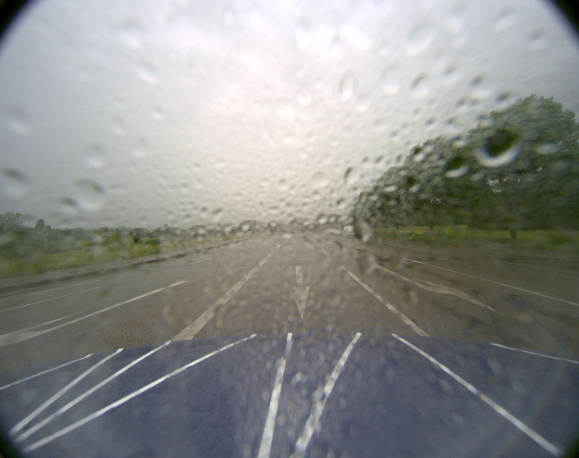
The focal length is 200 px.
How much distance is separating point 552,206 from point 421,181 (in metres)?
36.8

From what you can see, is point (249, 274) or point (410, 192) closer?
point (249, 274)

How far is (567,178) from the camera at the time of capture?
1343cm

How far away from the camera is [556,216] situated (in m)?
37.3

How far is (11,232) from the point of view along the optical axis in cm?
2758

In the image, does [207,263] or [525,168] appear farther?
[525,168]

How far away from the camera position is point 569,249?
423 inches

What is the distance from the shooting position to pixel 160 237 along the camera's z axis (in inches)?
2397

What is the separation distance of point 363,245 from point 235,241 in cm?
1710

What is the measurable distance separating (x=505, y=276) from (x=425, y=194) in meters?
19.3

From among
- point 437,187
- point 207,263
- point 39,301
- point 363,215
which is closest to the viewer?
point 39,301

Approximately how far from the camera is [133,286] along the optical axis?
6796 millimetres

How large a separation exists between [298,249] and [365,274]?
30.3 ft

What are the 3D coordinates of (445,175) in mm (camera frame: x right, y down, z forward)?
(14157, -5091, 18549)

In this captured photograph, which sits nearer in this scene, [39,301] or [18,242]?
[39,301]

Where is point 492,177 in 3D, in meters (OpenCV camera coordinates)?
(15.24, -4.04, 15.33)

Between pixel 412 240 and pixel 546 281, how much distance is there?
51.1 feet

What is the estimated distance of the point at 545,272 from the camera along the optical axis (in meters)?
6.95

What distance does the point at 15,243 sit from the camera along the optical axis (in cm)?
2762

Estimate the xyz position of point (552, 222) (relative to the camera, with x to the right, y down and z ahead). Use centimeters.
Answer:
(4830, -165, 3746)

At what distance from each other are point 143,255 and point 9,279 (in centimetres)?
591

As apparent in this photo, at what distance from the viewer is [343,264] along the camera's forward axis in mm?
8840

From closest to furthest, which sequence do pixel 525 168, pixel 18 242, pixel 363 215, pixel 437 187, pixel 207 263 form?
pixel 207 263
pixel 525 168
pixel 437 187
pixel 18 242
pixel 363 215
